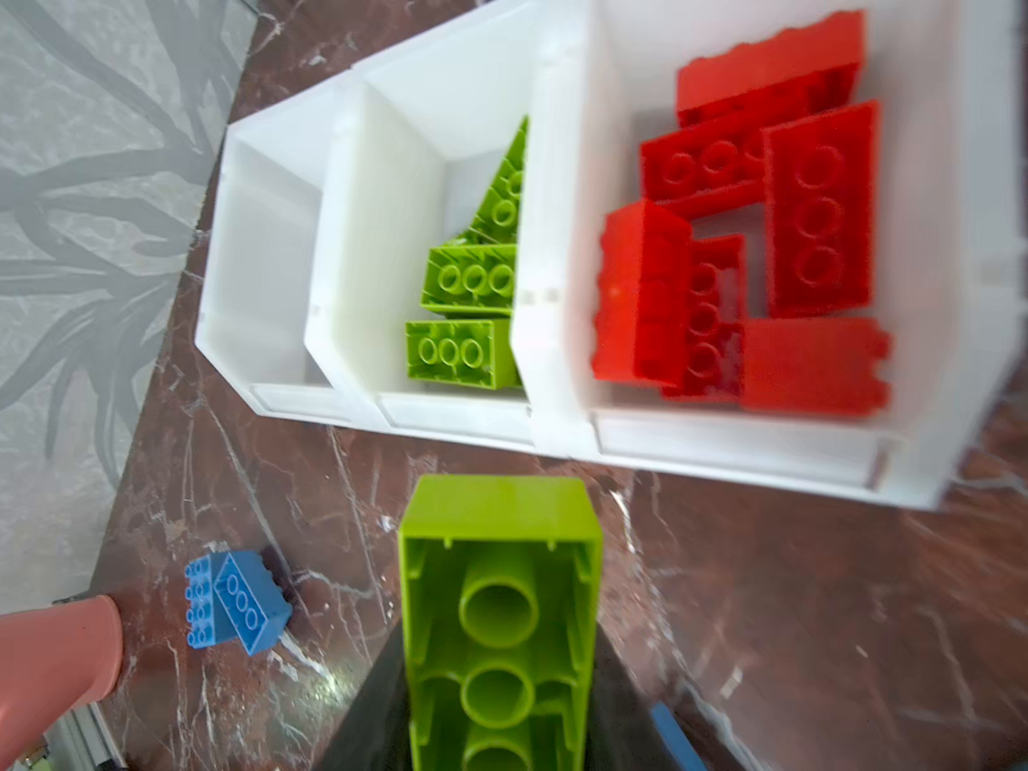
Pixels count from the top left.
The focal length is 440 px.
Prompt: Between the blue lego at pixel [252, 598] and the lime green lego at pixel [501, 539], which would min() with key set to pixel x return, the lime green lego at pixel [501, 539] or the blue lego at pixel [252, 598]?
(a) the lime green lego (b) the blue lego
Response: b

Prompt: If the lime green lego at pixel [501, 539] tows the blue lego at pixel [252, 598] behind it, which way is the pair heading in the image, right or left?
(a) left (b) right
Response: b

